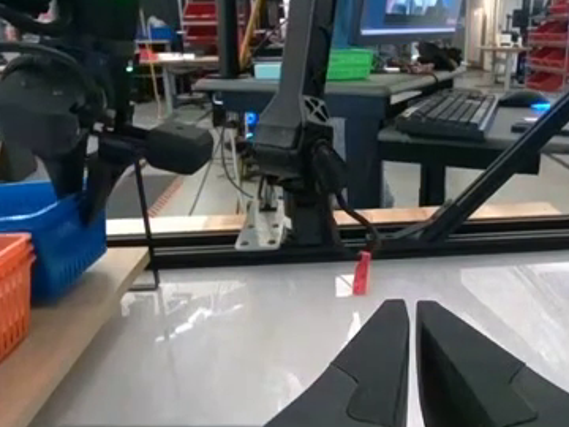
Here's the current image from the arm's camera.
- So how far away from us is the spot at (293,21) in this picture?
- It's 19.4 inches away.
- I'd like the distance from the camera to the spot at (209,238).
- That's 24.2 inches.
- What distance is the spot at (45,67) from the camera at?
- Roughly 14.2 inches.
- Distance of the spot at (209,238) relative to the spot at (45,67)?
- Somewhere around 11.4 inches.
